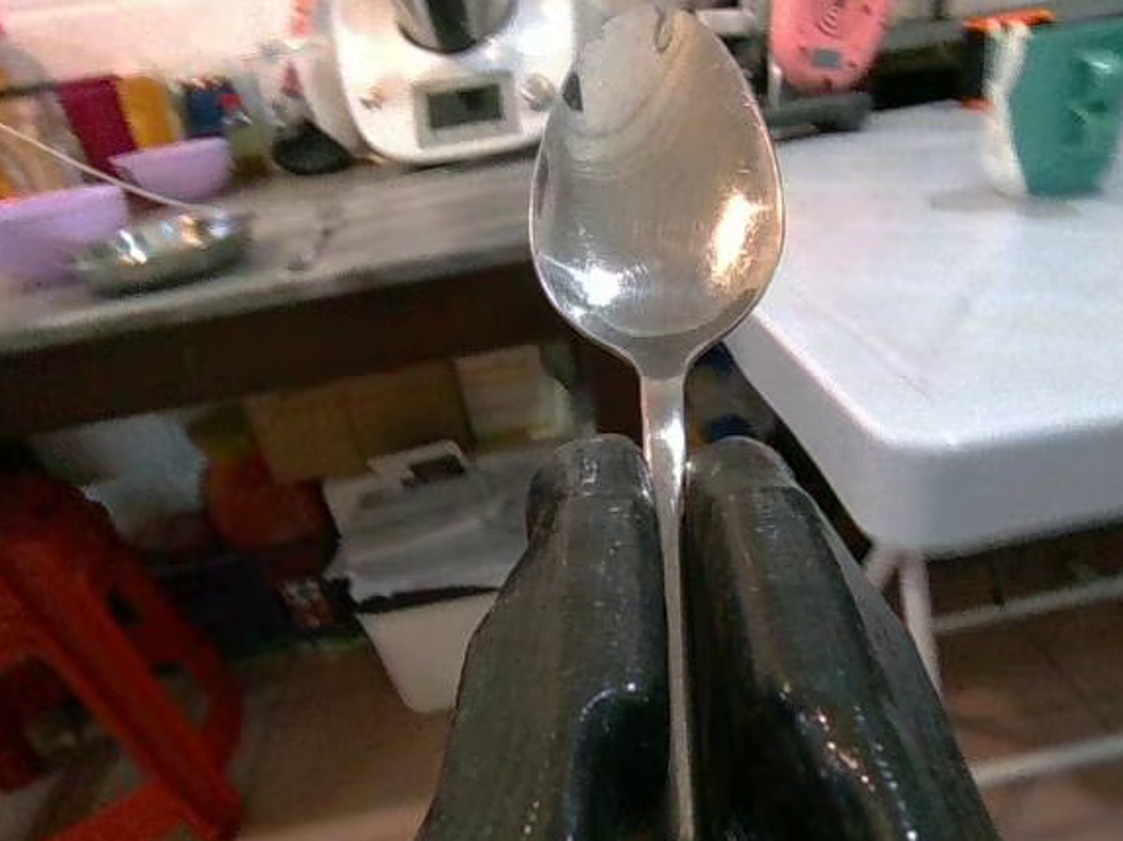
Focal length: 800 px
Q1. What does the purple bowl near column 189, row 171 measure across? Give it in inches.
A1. about 2.5 in

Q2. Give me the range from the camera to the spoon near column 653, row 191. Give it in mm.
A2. about 116 mm

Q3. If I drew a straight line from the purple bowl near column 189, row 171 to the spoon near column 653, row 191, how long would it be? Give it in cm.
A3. about 107.4 cm

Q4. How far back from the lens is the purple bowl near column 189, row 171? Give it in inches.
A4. about 38.9 in

